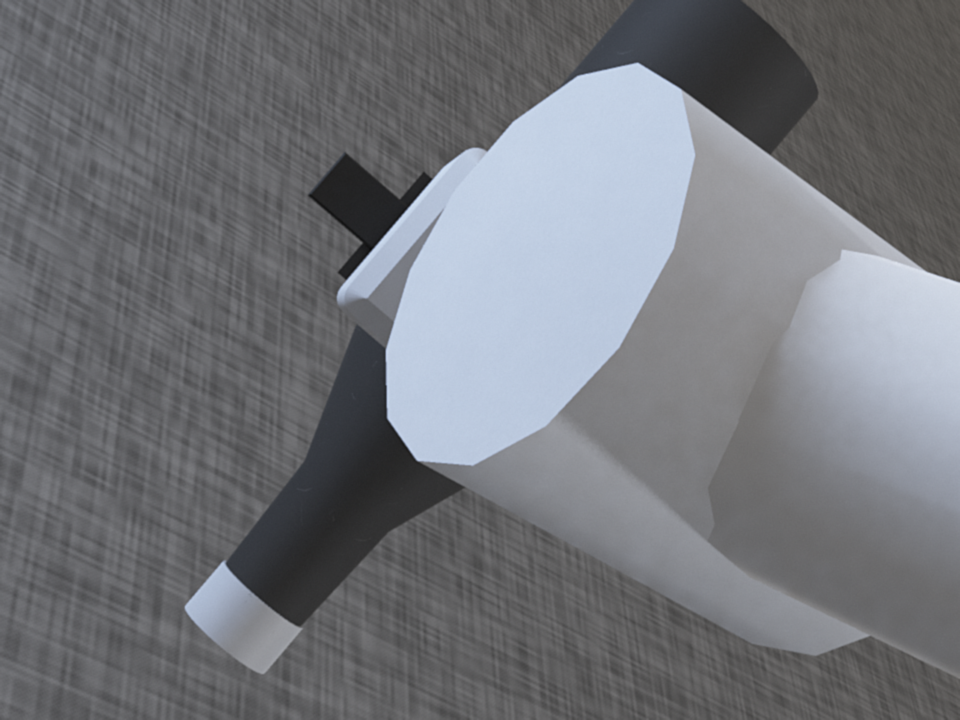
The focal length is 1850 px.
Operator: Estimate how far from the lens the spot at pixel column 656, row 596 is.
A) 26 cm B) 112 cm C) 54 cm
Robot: B
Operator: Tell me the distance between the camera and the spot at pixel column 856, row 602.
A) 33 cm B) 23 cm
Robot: B
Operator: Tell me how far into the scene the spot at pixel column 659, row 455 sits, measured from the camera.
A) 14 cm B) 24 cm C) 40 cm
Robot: B
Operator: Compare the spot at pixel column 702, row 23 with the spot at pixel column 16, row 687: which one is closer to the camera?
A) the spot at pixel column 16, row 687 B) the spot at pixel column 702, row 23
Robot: B
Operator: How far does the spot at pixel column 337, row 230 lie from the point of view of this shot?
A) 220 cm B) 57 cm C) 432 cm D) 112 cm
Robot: D
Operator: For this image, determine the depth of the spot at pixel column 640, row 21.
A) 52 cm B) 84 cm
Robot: A
